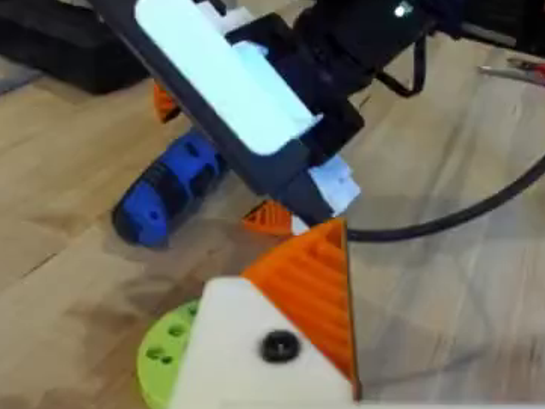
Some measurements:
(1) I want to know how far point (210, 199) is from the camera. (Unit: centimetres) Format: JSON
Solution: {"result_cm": 47.9}
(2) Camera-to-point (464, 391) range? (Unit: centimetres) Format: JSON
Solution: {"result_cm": 33.0}
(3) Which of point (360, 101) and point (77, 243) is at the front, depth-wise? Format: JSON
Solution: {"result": "point (77, 243)"}
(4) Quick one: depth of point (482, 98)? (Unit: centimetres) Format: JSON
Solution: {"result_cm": 69.5}
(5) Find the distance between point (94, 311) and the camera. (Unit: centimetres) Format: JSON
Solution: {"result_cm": 37.3}
